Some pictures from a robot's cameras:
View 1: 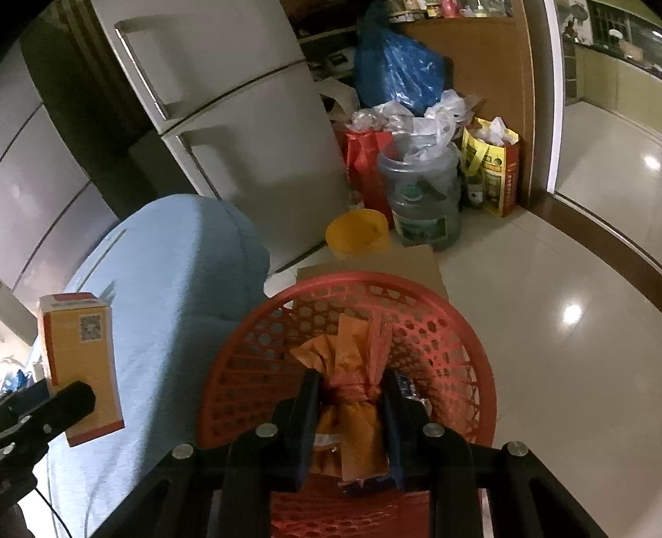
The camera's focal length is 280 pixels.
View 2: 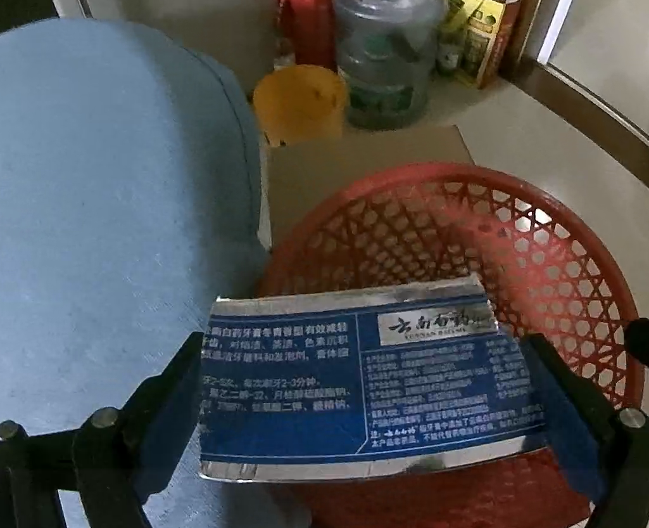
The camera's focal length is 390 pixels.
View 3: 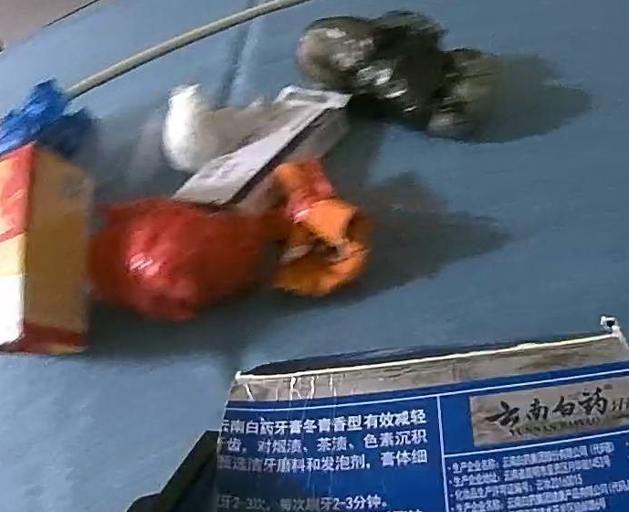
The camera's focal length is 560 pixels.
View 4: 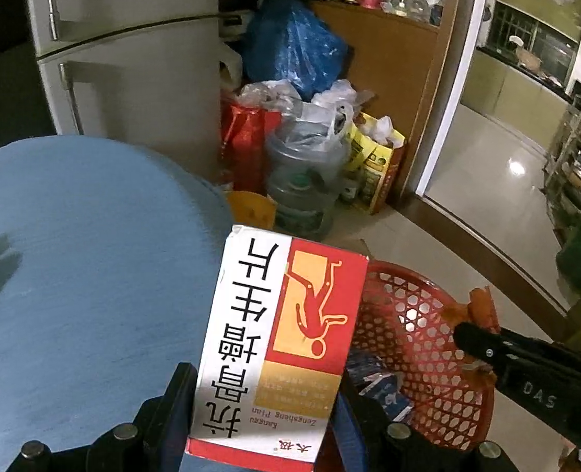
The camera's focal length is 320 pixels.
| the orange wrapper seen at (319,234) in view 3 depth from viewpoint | 9 inches. |
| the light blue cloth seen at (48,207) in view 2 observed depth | 7 inches. |
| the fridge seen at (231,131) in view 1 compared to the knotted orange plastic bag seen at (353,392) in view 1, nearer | The knotted orange plastic bag. |
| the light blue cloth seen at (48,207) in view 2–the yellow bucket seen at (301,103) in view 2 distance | 28 inches. |
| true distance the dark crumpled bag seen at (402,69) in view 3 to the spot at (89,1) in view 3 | 26 inches. |
